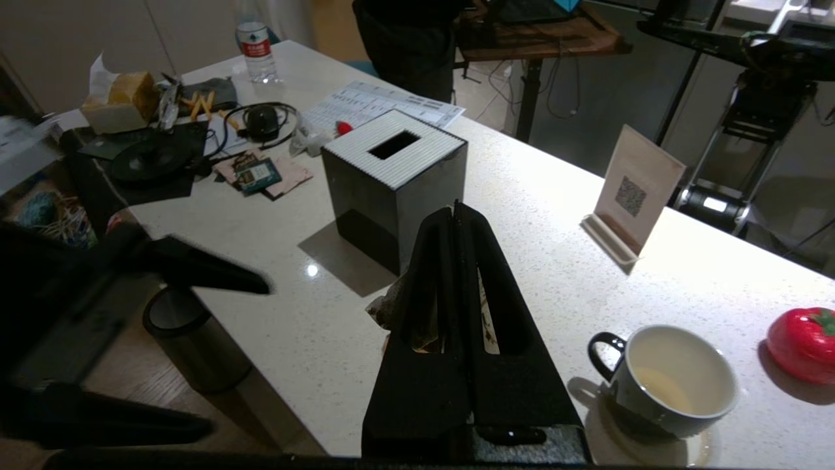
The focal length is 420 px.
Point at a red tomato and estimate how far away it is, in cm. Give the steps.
Pixel: (801, 331)
Endpoints: (800, 309), (800, 378)
Apparent span = 378 - 309 = 69 px
Physical span ≈ 7.3 cm
Depth = focal length · physical span / apparent span = 420 · 7.3 / 69 = 44.4 cm
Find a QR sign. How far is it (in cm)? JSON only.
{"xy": [630, 196], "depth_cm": 56.4}
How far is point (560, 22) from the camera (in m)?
1.292
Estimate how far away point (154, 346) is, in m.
1.446
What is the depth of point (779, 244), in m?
1.476
